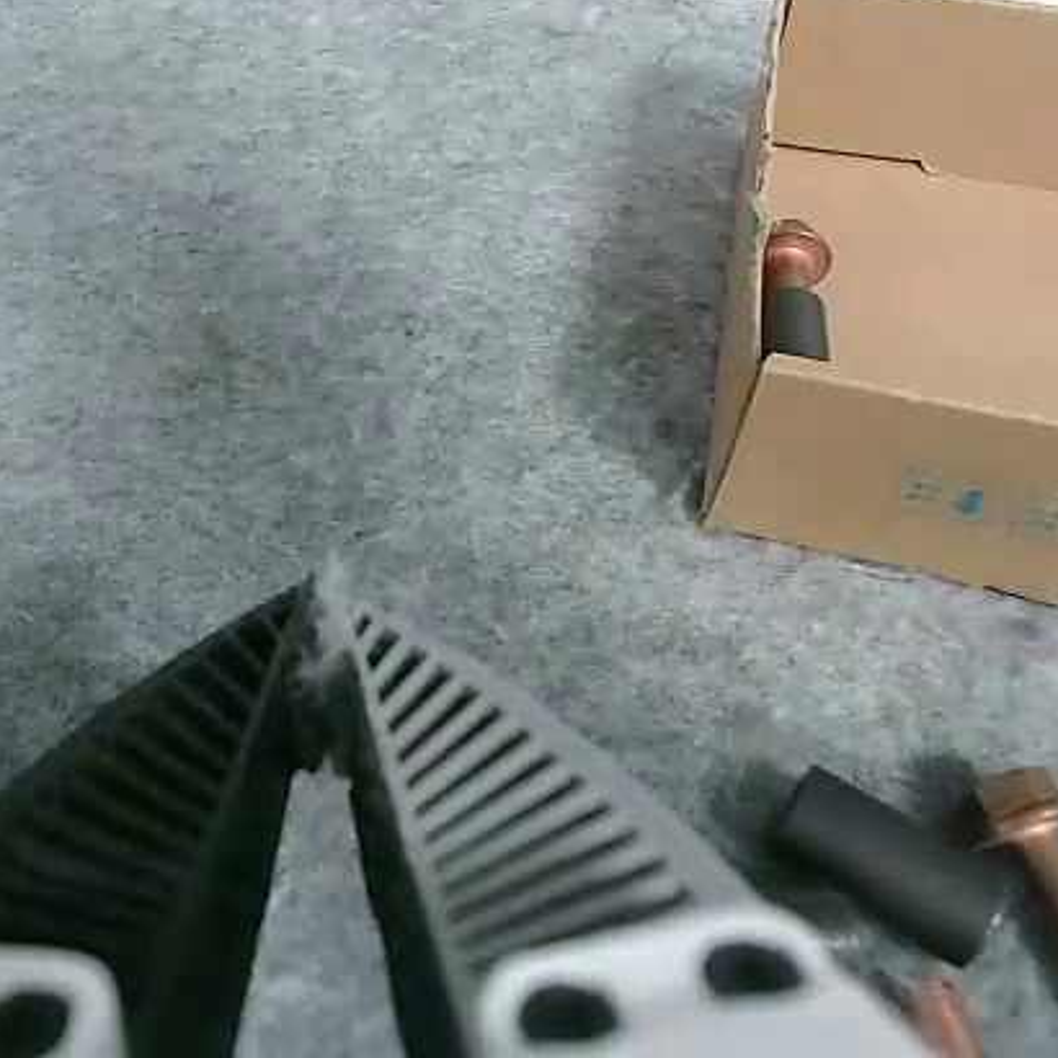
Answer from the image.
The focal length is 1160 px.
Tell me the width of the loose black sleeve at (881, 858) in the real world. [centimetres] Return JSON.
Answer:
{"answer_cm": 1.7}
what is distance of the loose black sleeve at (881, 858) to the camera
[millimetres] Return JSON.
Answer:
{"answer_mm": 186}
